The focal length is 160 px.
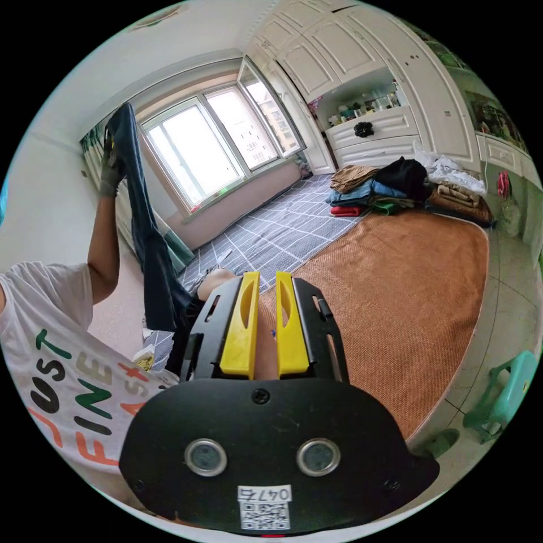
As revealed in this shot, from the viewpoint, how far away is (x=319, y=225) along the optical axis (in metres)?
0.946

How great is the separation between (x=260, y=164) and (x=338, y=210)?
1840mm

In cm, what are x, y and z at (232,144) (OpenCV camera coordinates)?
(-57.0, -182.2, 175.5)

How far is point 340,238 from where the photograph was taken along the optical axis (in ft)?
2.421

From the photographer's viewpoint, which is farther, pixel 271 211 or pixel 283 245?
pixel 271 211

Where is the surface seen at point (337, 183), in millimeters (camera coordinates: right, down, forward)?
(409, -574, 866)

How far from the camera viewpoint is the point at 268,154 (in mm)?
2084

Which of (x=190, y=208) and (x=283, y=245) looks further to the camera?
(x=190, y=208)

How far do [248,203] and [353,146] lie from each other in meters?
1.459

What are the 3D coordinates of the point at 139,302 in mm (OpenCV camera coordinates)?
(-1259, 271, 1164)

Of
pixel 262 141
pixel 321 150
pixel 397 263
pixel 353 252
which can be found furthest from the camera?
pixel 262 141

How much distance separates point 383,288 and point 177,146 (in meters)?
2.736

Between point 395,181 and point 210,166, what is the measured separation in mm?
2276

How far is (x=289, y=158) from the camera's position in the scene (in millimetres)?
1957

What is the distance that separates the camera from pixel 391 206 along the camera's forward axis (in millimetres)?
650

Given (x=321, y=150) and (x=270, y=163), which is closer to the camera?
(x=321, y=150)

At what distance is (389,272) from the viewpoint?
0.458 metres

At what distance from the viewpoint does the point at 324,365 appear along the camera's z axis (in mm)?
59

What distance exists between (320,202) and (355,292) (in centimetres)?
101.1

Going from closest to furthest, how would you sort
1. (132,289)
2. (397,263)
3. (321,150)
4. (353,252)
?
(397,263) < (353,252) < (132,289) < (321,150)

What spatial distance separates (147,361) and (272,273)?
90.7cm

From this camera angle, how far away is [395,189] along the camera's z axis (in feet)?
1.986

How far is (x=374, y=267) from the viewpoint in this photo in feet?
1.675
